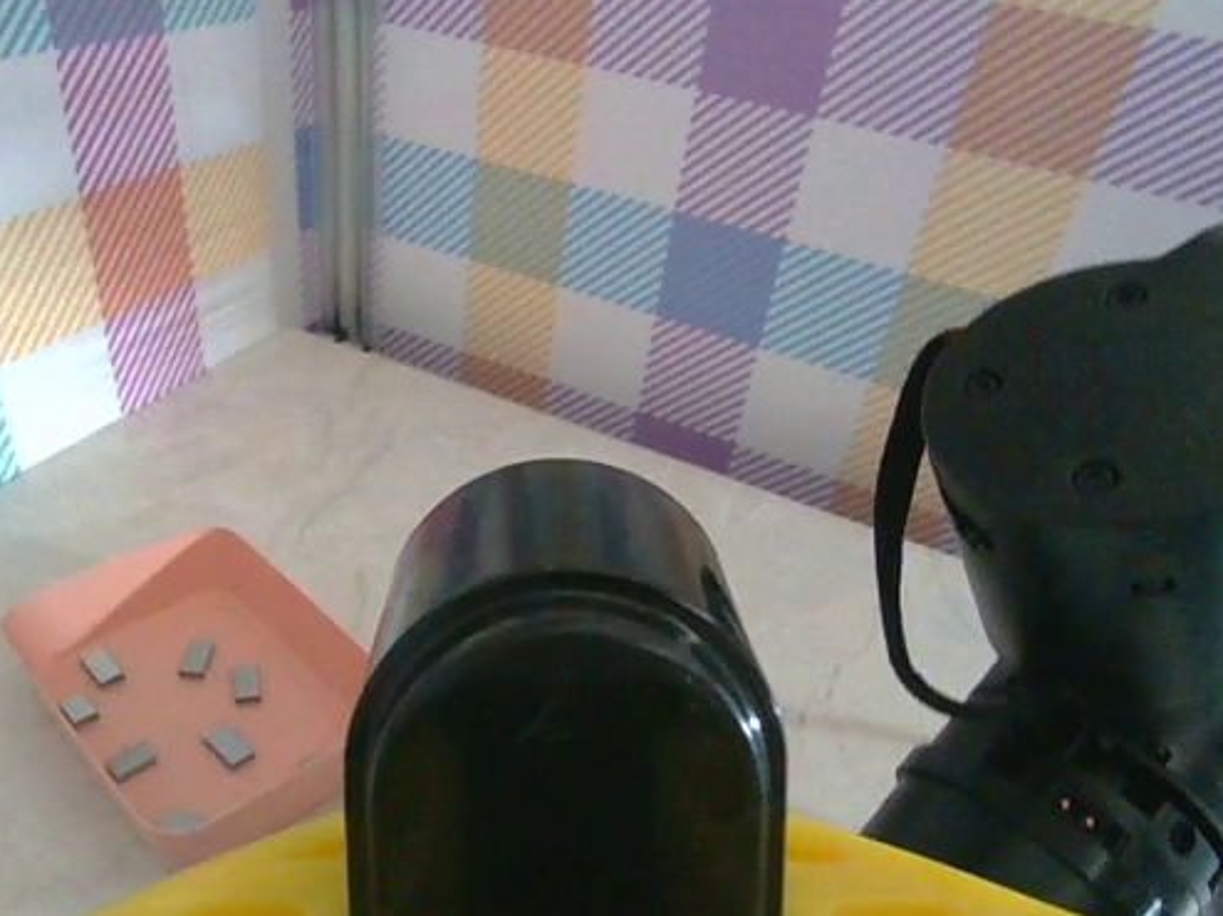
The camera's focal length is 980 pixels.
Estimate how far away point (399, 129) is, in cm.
81.2
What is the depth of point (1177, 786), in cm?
18.0
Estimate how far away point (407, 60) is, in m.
0.778
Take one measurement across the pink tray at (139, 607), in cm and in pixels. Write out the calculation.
Actual span: about 13.2 cm
Opposite edges: (88, 761), (316, 604)
Apparent span = sqrt((316 - 88)^2 + (761 - 604)^2) = 277 px
